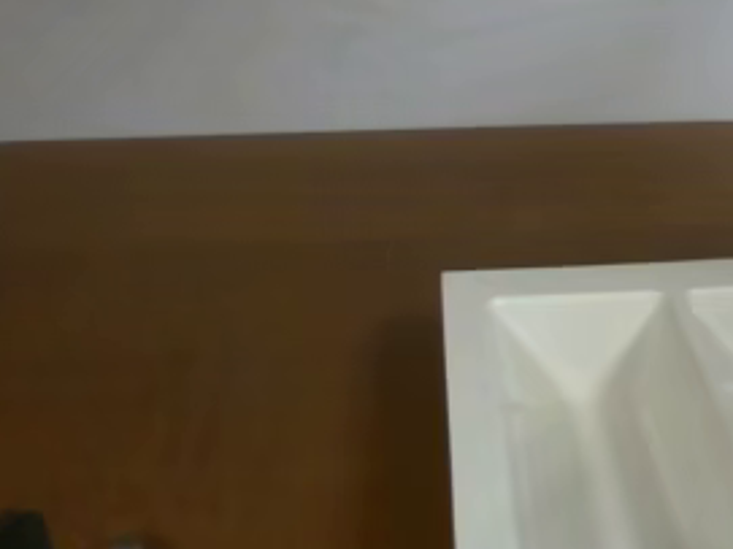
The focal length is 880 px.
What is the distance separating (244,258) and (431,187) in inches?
4.86

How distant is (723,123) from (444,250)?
25.1 cm

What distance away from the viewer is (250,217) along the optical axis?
0.521 meters

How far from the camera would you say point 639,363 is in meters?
0.341

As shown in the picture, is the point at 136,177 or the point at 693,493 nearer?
the point at 693,493

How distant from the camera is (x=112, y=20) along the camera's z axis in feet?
1.915

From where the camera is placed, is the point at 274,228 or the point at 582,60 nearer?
the point at 274,228

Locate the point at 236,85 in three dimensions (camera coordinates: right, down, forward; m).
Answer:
(-0.085, -0.127, 0.599)

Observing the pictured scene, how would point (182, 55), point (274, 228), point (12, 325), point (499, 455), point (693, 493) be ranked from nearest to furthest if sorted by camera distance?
point (499, 455), point (693, 493), point (12, 325), point (274, 228), point (182, 55)

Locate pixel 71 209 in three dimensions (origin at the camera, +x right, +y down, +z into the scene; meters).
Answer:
(-0.172, -0.039, 0.545)

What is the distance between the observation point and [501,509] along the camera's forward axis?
25.5cm

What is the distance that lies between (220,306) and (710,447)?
247mm

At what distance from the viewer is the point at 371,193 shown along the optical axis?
1.747 ft

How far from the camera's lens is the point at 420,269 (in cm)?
45.8

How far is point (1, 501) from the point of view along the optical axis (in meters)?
0.350

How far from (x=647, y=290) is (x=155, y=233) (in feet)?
0.960

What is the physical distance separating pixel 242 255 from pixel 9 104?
0.793ft

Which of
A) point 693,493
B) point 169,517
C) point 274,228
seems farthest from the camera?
point 274,228

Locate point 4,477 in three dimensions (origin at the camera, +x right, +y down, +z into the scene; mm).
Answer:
(-137, 77, 359)

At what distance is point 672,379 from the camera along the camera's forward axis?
1.059 feet

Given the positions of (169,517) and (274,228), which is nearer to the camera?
(169,517)

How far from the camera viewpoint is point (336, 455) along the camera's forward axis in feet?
1.151
